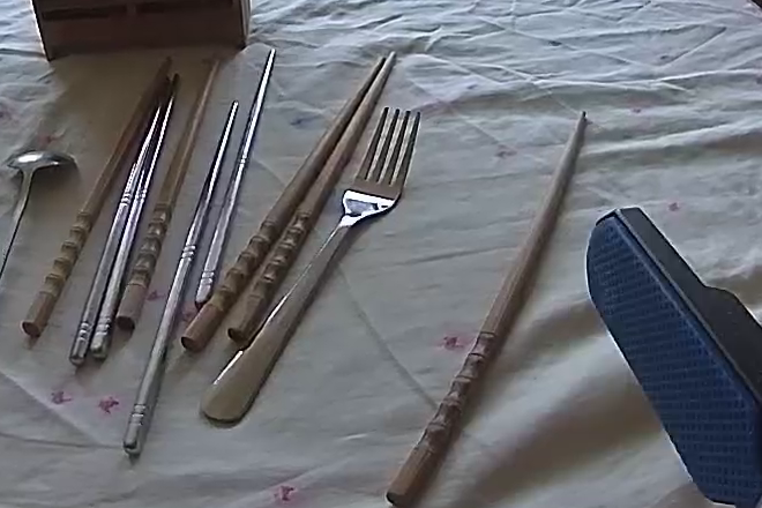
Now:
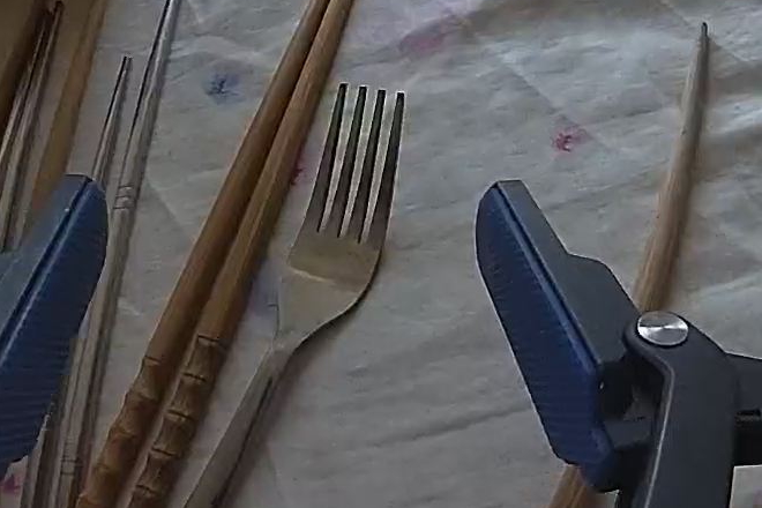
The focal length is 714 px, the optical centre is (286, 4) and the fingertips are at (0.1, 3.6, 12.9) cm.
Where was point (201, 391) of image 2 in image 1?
[301, 236]
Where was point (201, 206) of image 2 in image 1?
[289, 169]
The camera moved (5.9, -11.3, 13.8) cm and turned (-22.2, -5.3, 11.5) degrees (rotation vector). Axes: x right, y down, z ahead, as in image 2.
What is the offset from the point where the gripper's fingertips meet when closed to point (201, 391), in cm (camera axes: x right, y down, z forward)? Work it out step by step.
In image 1: (301, 236)
Lens distortion: large, but it has little effect on this depth
Without the rotation = (301, 236) rotated by (22.2, 5.3, -11.5) degrees = (383, -60)
Parallax in y = -60 - 391 = -451 px
Pixels from centre = -60 - 4 = -64 px
Depth = (focal length * move down - pixels from centre * move ahead) / parallax = (714 * (-11.3) - (-64) * 13.8) / (-451) = (-8068.2 - (-883.2)) / (-451) = -7185 / (-451) = 15.9 cm
Right of the camera ≈ -2.1 cm
Down from the camera ≈ 9.7 cm
From the fingertips = (right, down, depth) - fingertips = (-2.1, 9.7, 15.9) - (0.1, 3.6, 12.9) = (-2.2, 6.1, 3.0) cm
Between the fingers? no
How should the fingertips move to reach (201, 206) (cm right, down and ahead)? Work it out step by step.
In image 1: (289, 169)
Lens distortion: small
Without the rotation = (289, 169) rotated by (22.2, 5.3, -11.5) degrees = (360, -120)
Parallax in y = -120 - 206 = -326 px
Pixels from centre = -120 - 4 = -124 px
Depth = (focal length * move down - pixels from centre * move ahead) / parallax = (714 * (-11.3) - (-124) * 13.8) / (-326) = (-8068.2 - (-1711.2)) / (-326) = -6357 / (-326) = 19.5 cm
Right of the camera ≈ -2.4 cm
Down from the camera ≈ 5.7 cm
From the fingertips = (right, down, depth) - fingertips = (-2.4, 5.7, 19.5) - (0.1, 3.6, 12.9) = (-2.5, 2.1, 6.6) cm
Between the fingers? no
